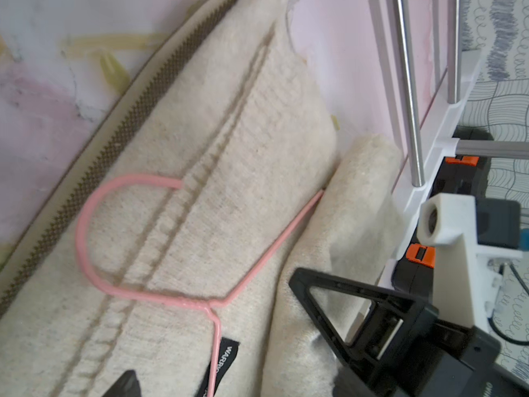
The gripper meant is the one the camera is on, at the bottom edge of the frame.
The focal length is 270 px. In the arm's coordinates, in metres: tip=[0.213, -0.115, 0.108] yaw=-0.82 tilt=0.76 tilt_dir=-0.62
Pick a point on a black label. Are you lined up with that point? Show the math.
Black label: at (230, 346)
Going straight down, the gripper lands at: (147, 299)
Error right in the image ≈ 0.054 m
Error up in the image ≈ -0.060 m
Image right, in the arm's axes = (cos(yaw), sin(yaw)) = (cos(-0.82), sin(-0.82)) = (0.682, -0.731)
Image up, in the arm's axes = (-sin(yaw), cos(yaw)) = (0.731, 0.682)
Move = error right × image right + error up × image up = 0.054 × (0.682, -0.731) + (-0.060) × (0.731, 0.682) = (-0.007, -0.080) m
Target = tip + move = (0.213, -0.115) + (-0.007, -0.080) = (0.206, -0.195) m
Length of the move = √((-0.007)² + (-0.080)²) = 0.080 m
Lined up (within 0.02 m)? 0.080 ≥ 0.02, so no
